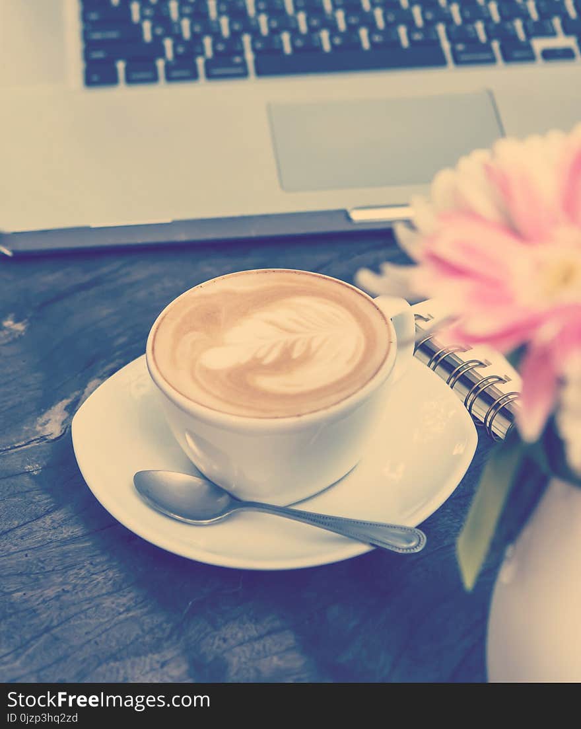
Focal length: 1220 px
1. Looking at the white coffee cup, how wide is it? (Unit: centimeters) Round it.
About 8 cm.
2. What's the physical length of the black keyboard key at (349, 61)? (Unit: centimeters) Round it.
About 9 cm.
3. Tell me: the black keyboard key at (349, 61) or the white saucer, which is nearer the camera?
The white saucer.
